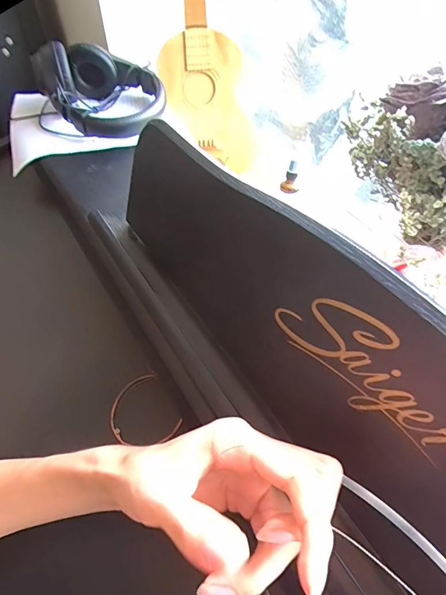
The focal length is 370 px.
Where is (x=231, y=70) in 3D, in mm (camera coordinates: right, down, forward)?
(16, -402, 659)

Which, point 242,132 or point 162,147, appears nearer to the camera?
point 162,147

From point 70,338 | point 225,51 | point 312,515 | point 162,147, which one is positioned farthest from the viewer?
point 70,338

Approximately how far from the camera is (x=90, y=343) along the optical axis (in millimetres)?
994

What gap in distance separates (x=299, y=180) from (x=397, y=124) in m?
0.376

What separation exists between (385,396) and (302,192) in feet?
1.709

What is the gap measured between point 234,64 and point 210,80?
2.06 inches

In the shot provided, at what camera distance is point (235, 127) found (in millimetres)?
687

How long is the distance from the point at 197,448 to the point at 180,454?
1.1 centimetres

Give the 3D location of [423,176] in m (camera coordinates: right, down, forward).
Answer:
(0.161, -0.098, 0.300)

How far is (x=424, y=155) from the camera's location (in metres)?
0.285

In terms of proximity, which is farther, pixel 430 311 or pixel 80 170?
pixel 80 170

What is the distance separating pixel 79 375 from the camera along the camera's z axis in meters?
1.032

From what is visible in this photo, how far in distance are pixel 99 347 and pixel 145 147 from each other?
74.3 centimetres

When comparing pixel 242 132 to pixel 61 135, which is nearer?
pixel 61 135

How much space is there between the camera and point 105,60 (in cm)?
61.2

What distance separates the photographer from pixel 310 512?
16.7 cm

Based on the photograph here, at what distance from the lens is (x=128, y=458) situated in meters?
0.222

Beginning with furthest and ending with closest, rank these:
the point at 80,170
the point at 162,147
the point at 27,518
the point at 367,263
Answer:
the point at 80,170 → the point at 162,147 → the point at 27,518 → the point at 367,263

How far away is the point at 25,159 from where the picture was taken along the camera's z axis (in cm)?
56.5

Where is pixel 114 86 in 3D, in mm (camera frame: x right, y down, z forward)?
(-190, -371, 656)

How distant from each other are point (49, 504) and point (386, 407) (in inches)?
9.08

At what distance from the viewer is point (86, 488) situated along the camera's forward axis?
0.236 m
